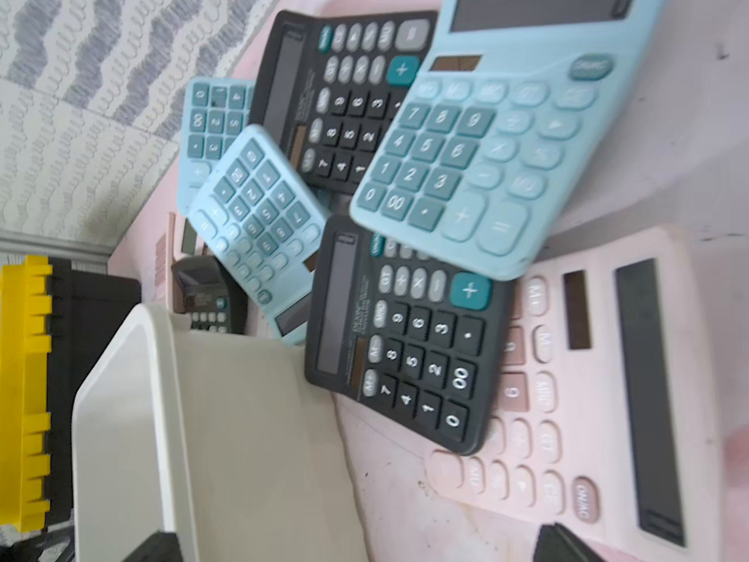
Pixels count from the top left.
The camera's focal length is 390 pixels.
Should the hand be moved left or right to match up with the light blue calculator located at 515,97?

right

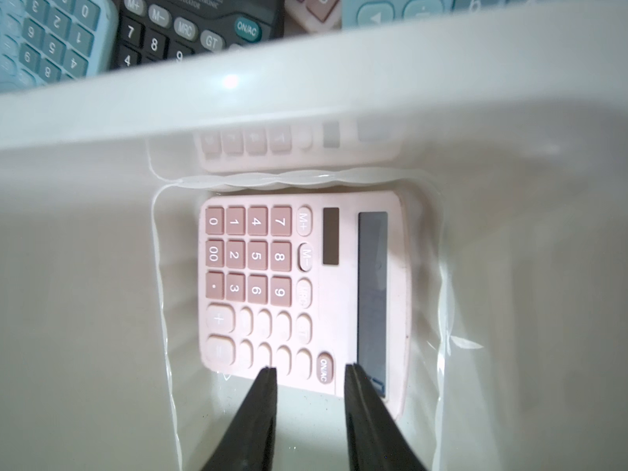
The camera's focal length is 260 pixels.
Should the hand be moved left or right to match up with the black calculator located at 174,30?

left

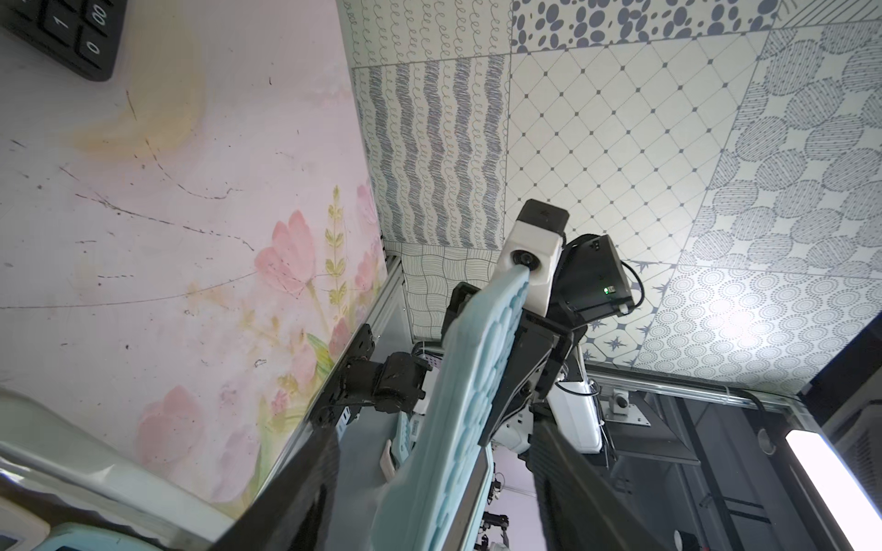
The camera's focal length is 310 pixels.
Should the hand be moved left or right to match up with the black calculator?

left

